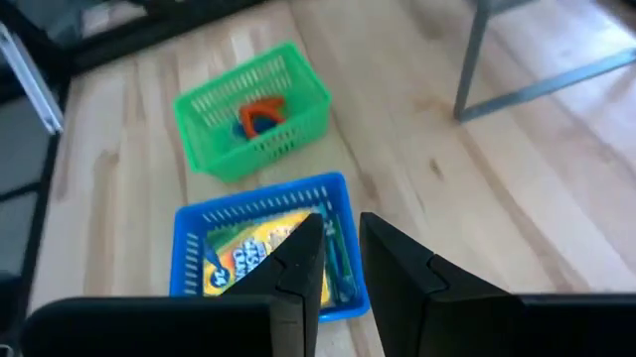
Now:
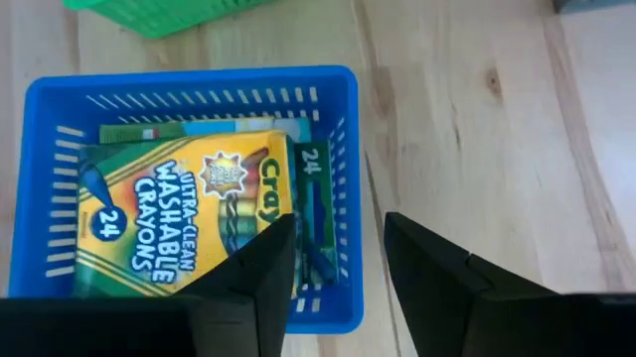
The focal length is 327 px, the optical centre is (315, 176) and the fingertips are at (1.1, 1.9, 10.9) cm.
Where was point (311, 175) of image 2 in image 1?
[330, 236]
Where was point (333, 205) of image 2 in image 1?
[346, 250]
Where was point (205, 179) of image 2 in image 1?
[270, 244]
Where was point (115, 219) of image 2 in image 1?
[223, 274]
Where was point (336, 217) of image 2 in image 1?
[348, 255]
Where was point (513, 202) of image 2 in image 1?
[467, 234]
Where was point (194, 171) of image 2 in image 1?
[264, 240]
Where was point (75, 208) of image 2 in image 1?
[200, 272]
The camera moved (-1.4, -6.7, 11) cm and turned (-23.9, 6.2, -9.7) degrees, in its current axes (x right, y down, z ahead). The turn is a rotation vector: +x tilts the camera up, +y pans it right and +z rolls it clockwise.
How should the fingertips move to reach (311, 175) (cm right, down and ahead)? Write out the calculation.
In image 1: (330, 236)
Lens distortion: small
With the camera's turn undone = (330, 236) rotated by (23.9, -6.2, 9.7) degrees = (296, 97)
Shift in y = 97 - 175 = -78 px
Pixels from centre = 97 - 176 = -79 px
Depth = (focal length * move down - pixels from centre * move ahead) / shift = (327 * (-6.7) - (-79) * 11) / (-78) = (-2190.9 - (-869)) / (-78) = -1321.9 / (-78) = 16.9 cm
Right of the camera = (x - centre x) * depth / focal length = (311 - 315) * 16.9 / 327 = -0.2 cm
Down from the camera = (y - centre y) * depth / focal length = (175 - 176) * 16.9 / 327 = -0.1 cm
From the fingertips = (right, down, depth) - fingertips = (-0.2, -0.1, 16.9) - (1.1, 1.9, 10.9) = (-1.3, -2.0, 6.0) cm
Between the fingers? no
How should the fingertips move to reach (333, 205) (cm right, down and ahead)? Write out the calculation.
In image 1: (346, 250)
Lens distortion: small
With the camera's turn undone = (346, 250) rotated by (23.9, -6.2, 9.7) degrees = (309, 113)
Shift in y = 113 - 205 = -92 px
Pixels from centre = 113 - 176 = -63 px
Depth = (focal length * move down - pixels from centre * move ahead) / shift = (327 * (-6.7) - (-63) * 11) / (-92) = (-2190.9 - (-693)) / (-92) = -1497.9 / (-92) = 16.3 cm
Right of the camera = (x - centre x) * depth / focal length = (333 - 315) * 16.3 / 327 = 0.9 cm
Down from the camera = (y - centre y) * depth / focal length = (205 - 176) * 16.3 / 327 = 1.4 cm
From the fingertips = (right, down, depth) - fingertips = (0.9, 1.4, 16.3) - (1.1, 1.9, 10.9) = (-0.2, -0.5, 5.4) cm
Between the fingers? no
